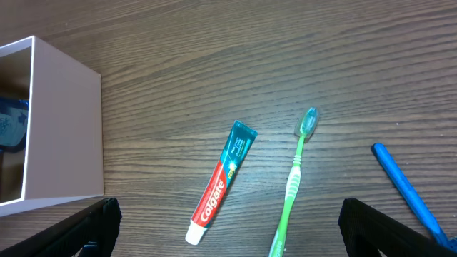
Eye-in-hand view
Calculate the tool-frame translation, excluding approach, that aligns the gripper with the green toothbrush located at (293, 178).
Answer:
It's 70 mm to the right and 81 mm down in the gripper's frame.
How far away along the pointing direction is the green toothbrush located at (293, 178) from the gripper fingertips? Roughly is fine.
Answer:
132 mm forward.
